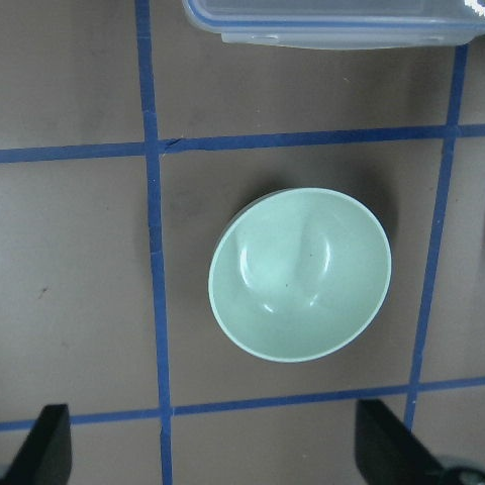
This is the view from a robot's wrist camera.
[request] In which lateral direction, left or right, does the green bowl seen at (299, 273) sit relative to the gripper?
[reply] right
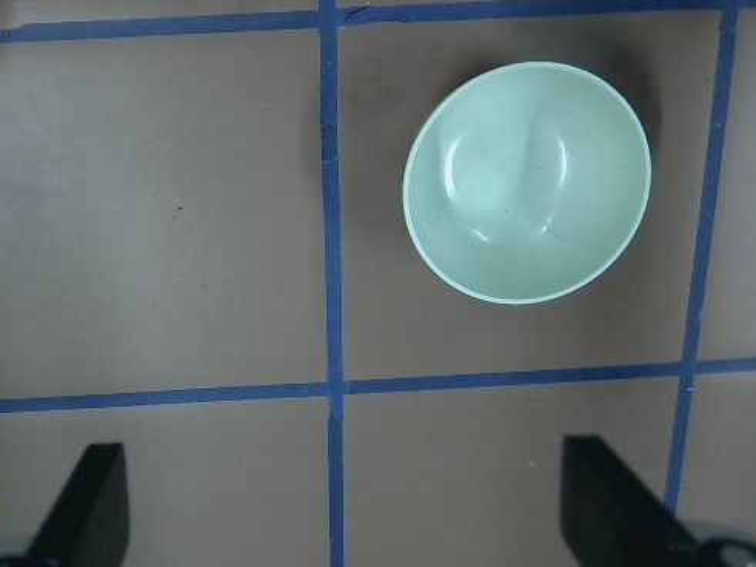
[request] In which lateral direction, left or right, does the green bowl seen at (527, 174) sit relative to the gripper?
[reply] right
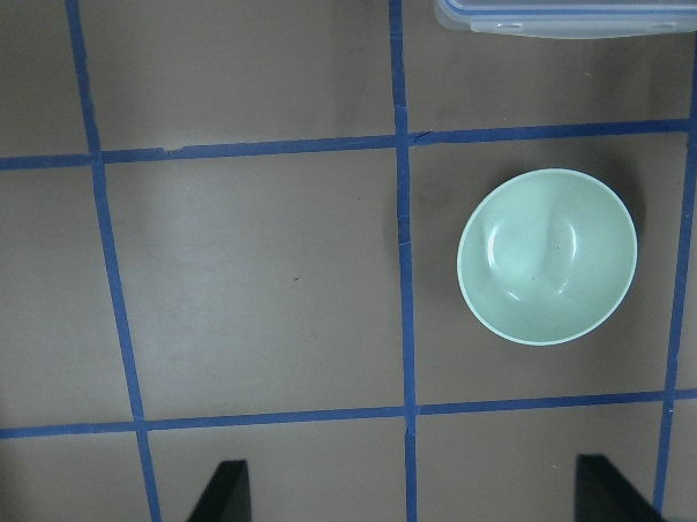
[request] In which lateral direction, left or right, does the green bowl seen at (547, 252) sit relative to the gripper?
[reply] right
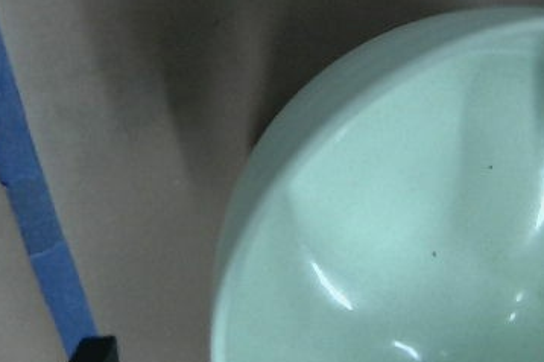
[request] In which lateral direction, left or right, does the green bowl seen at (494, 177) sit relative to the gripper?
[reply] right
